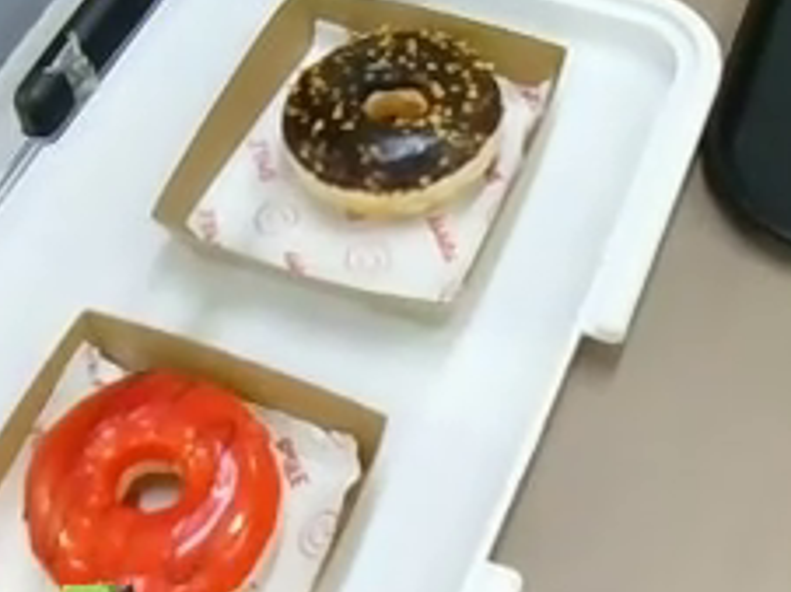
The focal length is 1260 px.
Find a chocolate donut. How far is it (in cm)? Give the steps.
Pixel: (390, 124)
Endpoints: (281, 122), (498, 122)
Span in pixels = 498 - 281 = 217 px
Real span ≈ 9.2 cm
Distance = focal length * real span / span in pixels = 1260 * 9.2 / 217 = 53.4 cm
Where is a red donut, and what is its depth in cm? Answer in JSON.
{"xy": [141, 429], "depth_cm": 44.0}
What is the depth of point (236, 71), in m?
0.541
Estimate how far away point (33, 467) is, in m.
0.436
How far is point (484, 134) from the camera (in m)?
0.522
